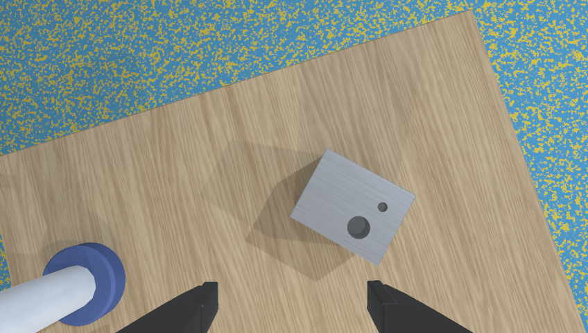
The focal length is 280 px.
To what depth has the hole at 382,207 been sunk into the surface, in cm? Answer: 1.0
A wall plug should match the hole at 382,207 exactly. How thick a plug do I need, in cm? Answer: 0.9
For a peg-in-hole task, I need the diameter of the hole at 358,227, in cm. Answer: 2.1
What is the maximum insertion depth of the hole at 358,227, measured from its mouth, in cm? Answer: 2.5
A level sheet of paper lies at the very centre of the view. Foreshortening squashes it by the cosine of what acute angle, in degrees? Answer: 5
